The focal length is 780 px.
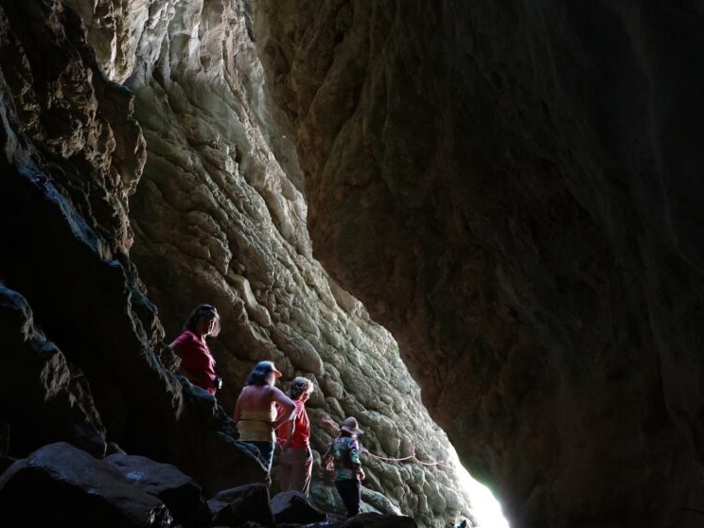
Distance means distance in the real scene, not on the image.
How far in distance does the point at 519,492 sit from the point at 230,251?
8080mm

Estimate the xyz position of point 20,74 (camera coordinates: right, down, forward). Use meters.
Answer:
(-2.55, -1.46, 5.91)

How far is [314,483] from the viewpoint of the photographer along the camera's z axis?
10534 millimetres

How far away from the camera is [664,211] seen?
9.67ft

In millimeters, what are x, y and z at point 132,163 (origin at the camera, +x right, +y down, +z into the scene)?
(-2316, -1065, 8147)

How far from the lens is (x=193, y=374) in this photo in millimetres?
6852

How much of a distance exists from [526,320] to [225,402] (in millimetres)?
6886

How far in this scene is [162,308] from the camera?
11302mm

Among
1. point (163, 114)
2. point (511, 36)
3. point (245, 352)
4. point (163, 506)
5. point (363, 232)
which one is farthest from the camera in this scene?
point (163, 114)

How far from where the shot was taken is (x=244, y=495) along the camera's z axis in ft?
12.3

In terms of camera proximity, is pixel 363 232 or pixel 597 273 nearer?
pixel 597 273

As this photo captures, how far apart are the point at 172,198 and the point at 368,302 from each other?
22.1 ft

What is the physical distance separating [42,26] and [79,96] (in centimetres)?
63

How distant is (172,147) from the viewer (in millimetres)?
13468

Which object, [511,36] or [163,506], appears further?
[511,36]

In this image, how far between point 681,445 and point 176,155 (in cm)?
1083

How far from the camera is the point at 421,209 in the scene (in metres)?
6.08

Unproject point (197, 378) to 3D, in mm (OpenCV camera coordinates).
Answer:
(-1371, 1010, 6849)

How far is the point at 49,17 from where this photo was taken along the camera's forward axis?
6.65 m

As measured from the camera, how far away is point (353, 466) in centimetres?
748

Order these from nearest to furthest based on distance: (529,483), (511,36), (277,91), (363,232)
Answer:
1. (511,36)
2. (529,483)
3. (363,232)
4. (277,91)

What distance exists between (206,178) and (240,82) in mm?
4517

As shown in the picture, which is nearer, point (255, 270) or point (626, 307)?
point (626, 307)
